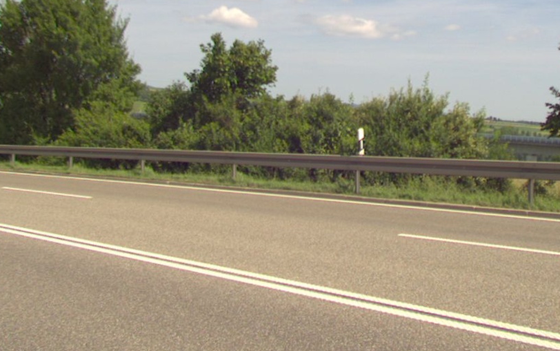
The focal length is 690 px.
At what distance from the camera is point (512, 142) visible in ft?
55.9

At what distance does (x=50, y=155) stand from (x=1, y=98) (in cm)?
1181

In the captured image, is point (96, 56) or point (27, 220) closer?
point (27, 220)

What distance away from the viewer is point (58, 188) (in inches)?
711

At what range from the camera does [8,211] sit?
13.3 m

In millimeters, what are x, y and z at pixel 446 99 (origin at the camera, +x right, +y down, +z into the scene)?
(4327, -1913, 17530)

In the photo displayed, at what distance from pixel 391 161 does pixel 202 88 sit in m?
11.4

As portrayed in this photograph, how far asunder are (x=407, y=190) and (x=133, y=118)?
43.8 ft

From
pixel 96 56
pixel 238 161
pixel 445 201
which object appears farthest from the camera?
pixel 96 56

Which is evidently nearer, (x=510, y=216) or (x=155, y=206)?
(x=510, y=216)

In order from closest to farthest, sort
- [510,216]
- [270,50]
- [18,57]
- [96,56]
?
[510,216] → [270,50] → [96,56] → [18,57]

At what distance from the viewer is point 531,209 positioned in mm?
11760

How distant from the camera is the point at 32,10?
1153 inches

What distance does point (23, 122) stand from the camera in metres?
30.8

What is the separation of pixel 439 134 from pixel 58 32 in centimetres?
1744

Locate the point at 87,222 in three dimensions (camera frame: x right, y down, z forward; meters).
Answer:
(-3.10, 0.71, 11.52)

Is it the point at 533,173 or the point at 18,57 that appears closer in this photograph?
the point at 533,173

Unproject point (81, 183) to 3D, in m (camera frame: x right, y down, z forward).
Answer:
(-5.66, 0.19, 20.19)

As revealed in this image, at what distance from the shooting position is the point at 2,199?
607 inches

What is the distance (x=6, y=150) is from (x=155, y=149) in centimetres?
651

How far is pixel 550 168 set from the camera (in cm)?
1171

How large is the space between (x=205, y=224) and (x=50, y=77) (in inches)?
824

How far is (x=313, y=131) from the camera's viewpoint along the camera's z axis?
19.1 m
